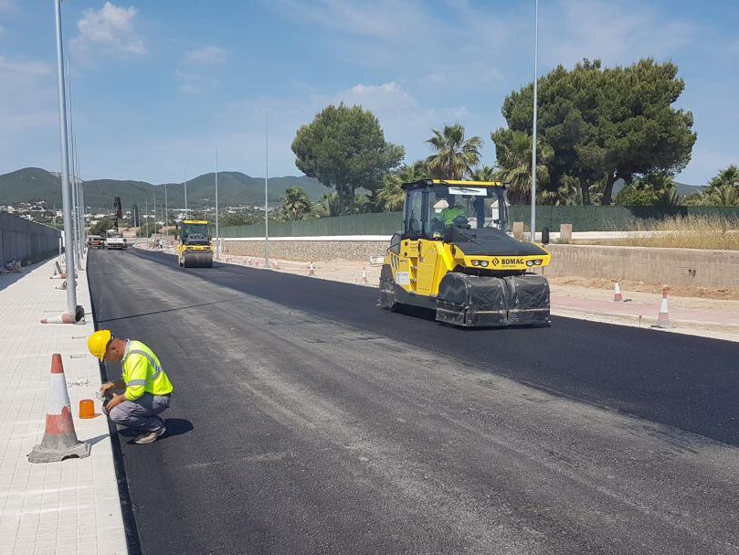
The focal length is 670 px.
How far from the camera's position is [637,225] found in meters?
37.6

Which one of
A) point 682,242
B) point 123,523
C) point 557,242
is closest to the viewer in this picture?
point 123,523

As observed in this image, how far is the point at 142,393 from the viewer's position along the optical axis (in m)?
5.95

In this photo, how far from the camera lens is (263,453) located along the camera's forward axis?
19.0ft

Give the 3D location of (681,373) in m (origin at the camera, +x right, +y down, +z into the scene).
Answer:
(4.14, 1.27, 8.86)

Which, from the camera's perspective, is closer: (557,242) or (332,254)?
(557,242)

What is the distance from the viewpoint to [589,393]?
7.81 meters

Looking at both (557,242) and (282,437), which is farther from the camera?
(557,242)

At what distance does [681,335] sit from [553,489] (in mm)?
8411

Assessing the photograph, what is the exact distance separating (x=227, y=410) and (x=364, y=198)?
229 feet

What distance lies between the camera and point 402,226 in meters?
15.1

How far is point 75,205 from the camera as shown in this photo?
4020 centimetres

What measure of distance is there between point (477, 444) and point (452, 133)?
141 ft

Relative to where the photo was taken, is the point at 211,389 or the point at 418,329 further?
the point at 418,329

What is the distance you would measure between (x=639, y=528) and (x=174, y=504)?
3139 millimetres

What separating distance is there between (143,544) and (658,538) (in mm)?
3174

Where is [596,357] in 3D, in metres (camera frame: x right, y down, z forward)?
(3.40, 1.19, 10.00)

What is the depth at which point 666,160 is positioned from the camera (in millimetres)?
42047

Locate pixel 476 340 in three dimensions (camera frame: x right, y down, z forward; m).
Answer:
(1.85, 1.09, 11.58)

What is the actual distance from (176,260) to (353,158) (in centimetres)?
2849

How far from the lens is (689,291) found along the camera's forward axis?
17.9 meters

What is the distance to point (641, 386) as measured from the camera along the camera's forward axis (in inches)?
321

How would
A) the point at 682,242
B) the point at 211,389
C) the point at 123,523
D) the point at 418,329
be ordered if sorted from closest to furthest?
the point at 123,523 < the point at 211,389 < the point at 418,329 < the point at 682,242
